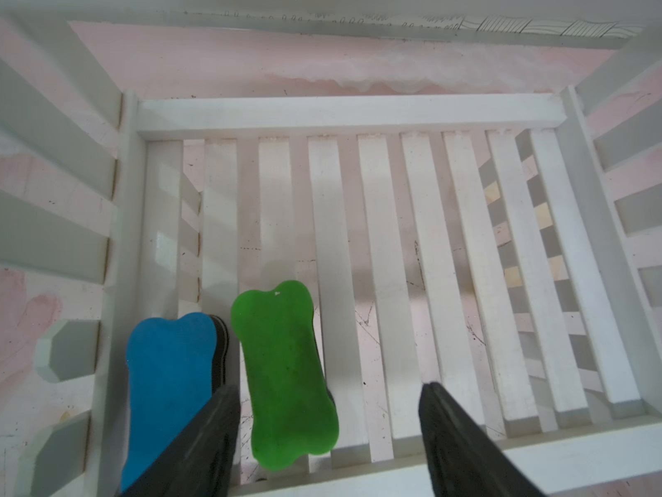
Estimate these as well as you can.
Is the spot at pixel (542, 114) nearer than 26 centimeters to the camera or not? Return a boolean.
true
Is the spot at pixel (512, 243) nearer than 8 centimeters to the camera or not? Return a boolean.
false
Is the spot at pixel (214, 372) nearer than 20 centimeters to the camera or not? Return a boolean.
true
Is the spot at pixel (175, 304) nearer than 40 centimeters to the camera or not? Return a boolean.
true
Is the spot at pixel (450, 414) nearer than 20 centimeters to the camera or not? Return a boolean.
true
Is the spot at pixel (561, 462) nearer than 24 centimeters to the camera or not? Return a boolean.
true
